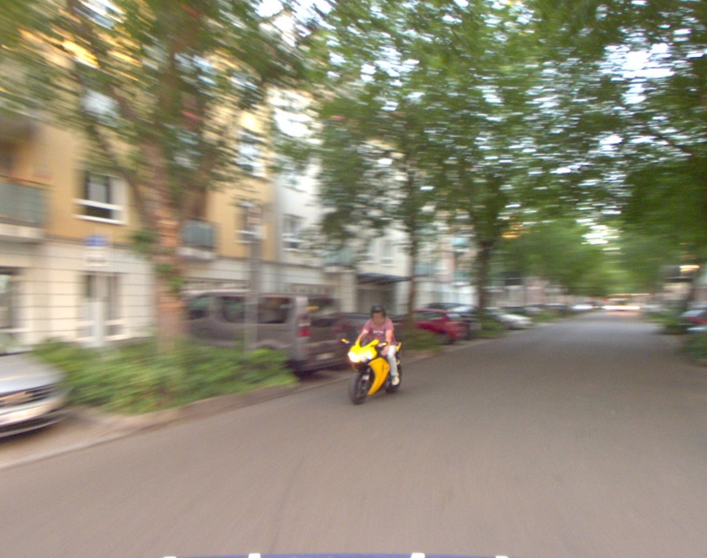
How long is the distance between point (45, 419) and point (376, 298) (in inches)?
1123

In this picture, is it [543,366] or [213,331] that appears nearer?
[213,331]

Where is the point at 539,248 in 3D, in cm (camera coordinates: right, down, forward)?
(1205, -192, 3657)

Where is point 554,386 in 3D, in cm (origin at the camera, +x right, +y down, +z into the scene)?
(410, 233, 1127)

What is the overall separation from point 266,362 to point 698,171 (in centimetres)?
1506

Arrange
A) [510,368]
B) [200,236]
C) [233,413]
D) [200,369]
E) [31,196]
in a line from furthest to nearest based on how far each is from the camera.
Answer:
[200,236] → [510,368] → [31,196] → [200,369] → [233,413]

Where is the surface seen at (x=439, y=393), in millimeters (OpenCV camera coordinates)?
(1625, 2358, 10314)

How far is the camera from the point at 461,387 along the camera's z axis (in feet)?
36.1

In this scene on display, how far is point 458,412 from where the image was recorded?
27.6 feet

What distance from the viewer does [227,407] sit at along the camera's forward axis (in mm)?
7563

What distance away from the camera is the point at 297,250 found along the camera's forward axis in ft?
69.0

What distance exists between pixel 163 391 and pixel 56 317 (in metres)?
6.70

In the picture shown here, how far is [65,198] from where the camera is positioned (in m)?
11.7

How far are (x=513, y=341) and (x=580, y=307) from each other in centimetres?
5728

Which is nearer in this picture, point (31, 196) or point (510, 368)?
point (31, 196)

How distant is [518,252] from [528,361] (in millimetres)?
21806

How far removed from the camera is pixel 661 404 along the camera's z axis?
31.5 ft

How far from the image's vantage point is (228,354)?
10020 millimetres

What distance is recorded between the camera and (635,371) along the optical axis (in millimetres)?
13971

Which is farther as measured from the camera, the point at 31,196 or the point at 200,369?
the point at 31,196

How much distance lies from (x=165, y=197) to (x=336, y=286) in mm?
17933

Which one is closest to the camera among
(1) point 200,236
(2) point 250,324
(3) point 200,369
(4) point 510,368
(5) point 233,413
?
(5) point 233,413

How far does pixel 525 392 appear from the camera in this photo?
1046 centimetres
